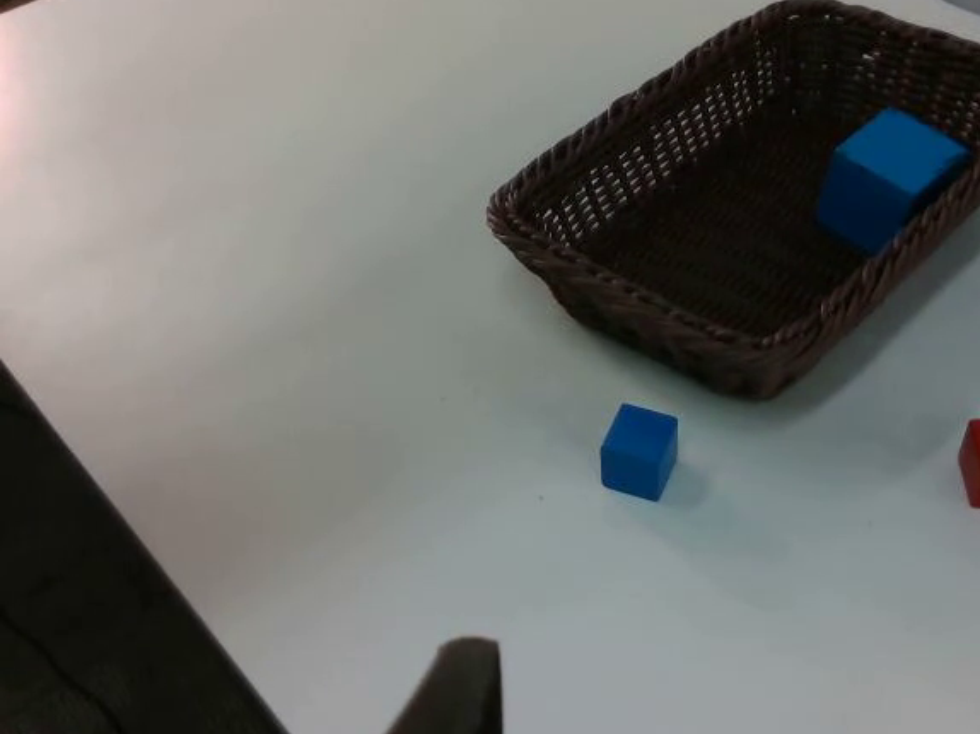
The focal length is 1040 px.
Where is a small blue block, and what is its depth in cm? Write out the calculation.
Position in the image: (639, 448)
Edge pixels: (627, 491), (650, 411)
Size in pixels = √((650 − 627)² + (491 − 411)²) = 83 px
Actual size ≈ 3.8 cm
Depth = focal length × actual size / size in pixels = 1040 × 3.8 / 83 = 47.6 cm
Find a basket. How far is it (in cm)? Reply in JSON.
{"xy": [666, 219], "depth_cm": 60.0}
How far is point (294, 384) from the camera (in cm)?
54.0
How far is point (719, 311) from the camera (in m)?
0.544
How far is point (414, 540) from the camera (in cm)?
47.0
